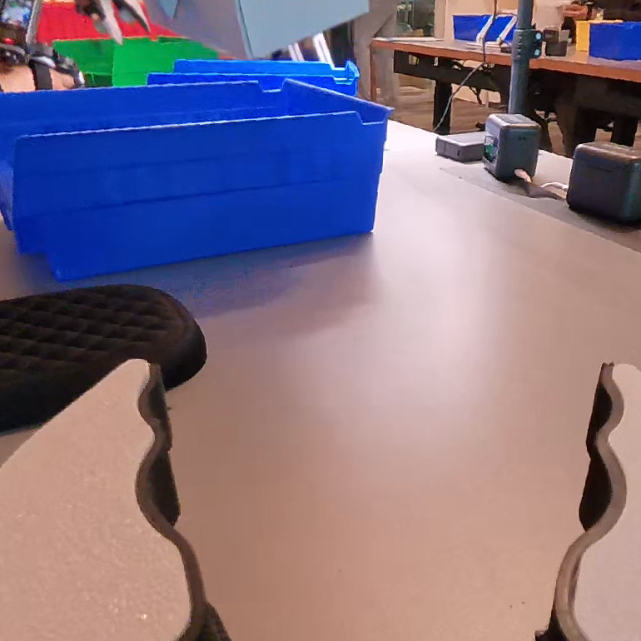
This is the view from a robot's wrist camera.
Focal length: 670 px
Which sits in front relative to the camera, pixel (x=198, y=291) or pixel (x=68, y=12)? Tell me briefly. Pixel (x=198, y=291) is closer to the camera.
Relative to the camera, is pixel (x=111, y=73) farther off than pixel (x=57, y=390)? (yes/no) Yes.
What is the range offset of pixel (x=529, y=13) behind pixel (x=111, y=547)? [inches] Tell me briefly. Depth difference is 35.3 in.
